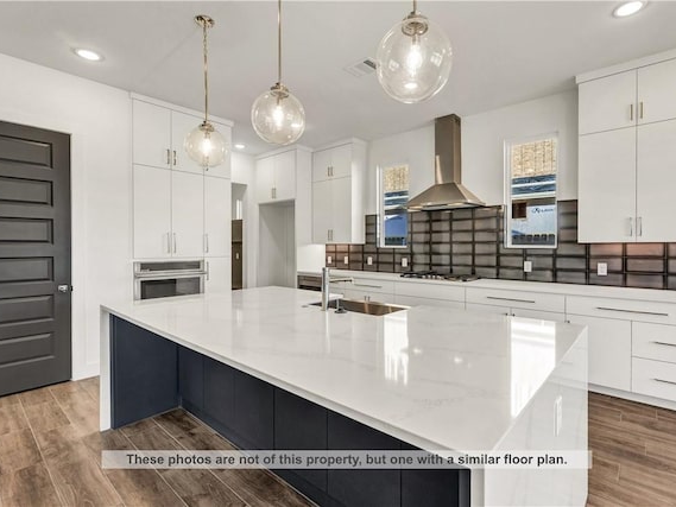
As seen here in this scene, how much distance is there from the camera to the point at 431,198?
3930 mm

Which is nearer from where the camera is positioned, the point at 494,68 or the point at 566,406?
the point at 566,406

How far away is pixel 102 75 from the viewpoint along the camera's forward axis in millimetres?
3183

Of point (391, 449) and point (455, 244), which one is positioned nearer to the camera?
point (391, 449)

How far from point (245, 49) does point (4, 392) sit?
3.33m

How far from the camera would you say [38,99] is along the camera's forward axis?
9.97ft

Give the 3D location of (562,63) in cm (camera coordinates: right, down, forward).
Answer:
(182, -154, 284)

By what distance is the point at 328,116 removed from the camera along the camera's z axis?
4.12m

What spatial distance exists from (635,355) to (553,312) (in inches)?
24.2

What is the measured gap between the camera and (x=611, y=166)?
116 inches

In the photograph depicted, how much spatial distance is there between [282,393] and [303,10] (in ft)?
7.45

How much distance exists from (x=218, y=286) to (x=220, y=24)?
275 centimetres

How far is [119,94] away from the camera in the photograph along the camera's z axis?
3477 mm

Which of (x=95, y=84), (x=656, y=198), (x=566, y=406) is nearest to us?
(x=566, y=406)

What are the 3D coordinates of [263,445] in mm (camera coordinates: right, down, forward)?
(-404, 1045, 1942)

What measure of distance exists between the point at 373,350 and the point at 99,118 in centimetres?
351

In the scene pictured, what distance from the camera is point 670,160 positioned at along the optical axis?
2.68 meters

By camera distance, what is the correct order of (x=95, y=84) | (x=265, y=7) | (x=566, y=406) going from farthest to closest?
(x=95, y=84) → (x=265, y=7) → (x=566, y=406)

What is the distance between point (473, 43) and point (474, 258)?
7.43 ft

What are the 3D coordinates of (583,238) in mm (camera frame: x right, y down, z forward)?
(2168, -136, 3095)

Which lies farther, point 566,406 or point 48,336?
point 48,336

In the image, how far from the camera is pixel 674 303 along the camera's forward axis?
100.0 inches

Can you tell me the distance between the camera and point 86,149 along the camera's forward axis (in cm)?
328
